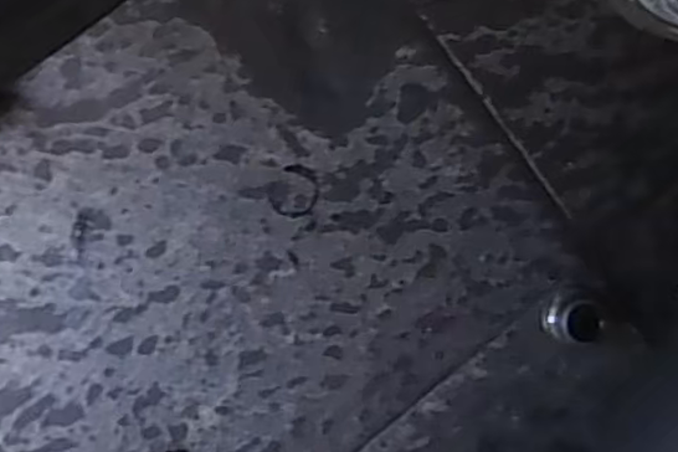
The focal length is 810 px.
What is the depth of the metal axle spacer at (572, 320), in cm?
43.2
